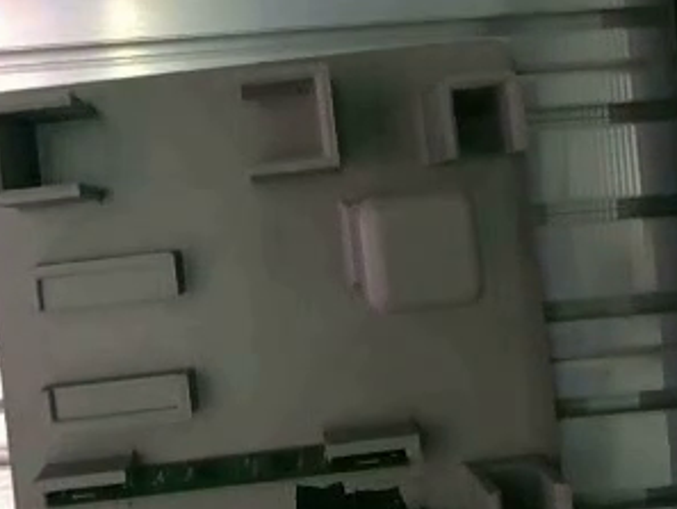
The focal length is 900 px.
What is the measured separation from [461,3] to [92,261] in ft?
0.598

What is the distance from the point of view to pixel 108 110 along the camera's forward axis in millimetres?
354

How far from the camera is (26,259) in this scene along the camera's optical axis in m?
0.352

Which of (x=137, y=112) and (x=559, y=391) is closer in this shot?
(x=137, y=112)

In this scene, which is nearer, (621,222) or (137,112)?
(137,112)

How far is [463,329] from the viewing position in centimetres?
36.9

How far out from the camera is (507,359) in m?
0.371

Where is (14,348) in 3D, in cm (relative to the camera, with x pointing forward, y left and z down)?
(35.4, 12.8, 3.7)

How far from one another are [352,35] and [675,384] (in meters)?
0.196

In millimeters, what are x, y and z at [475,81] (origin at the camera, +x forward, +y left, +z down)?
(326, -49, -63)

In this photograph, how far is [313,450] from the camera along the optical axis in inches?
14.28

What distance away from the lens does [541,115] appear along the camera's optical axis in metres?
0.374

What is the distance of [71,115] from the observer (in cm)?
34.3

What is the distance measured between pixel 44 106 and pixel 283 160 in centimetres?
9.5

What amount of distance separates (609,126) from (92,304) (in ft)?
0.728

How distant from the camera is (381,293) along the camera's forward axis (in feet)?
0.742

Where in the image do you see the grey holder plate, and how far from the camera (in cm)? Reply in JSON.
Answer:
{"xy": [251, 311], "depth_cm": 36.1}
